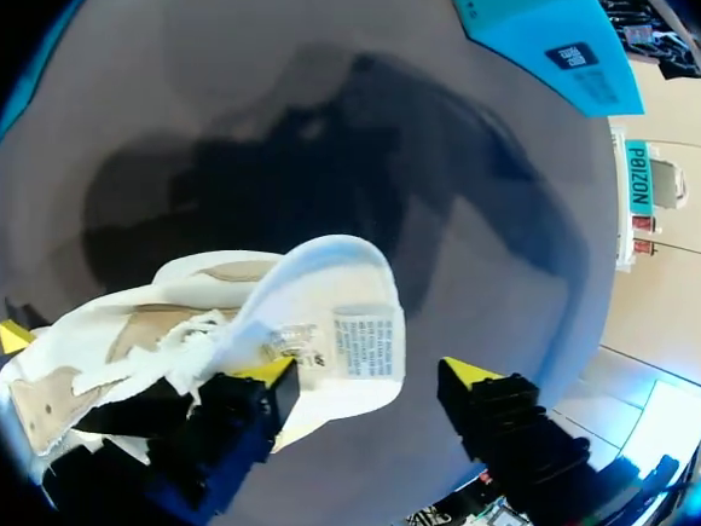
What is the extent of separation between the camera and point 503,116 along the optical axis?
0.18 metres

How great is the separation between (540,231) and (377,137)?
0.21 m

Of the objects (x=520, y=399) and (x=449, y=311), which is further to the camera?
(x=449, y=311)

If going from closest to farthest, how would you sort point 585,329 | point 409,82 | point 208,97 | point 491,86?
1. point 208,97
2. point 409,82
3. point 491,86
4. point 585,329

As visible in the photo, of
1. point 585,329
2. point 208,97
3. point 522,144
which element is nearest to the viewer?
point 208,97

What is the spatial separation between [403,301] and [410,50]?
0.613ft

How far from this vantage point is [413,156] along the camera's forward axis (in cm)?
15.2

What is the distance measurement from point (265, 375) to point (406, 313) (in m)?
0.11

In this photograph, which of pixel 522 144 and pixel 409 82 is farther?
pixel 522 144

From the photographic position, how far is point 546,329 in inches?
10.46

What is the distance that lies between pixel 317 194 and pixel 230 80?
0.09m

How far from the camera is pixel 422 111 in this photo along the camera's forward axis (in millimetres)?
148

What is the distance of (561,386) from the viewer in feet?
1.21

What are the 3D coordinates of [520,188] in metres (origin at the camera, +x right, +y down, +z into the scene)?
(0.160, -0.073, 0.195)

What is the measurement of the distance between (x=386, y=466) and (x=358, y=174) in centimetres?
26.9

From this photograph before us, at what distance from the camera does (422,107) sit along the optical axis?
147 millimetres

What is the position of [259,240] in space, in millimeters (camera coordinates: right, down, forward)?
(-49, -12, 129)

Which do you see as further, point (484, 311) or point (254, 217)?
point (484, 311)

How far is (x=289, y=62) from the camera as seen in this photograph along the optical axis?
11.3cm

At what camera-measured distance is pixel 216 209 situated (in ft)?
0.39

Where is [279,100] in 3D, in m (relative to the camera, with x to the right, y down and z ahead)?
(-0.041, -0.090, 0.118)

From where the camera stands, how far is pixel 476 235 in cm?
18.2

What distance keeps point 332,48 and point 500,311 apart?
0.26 meters
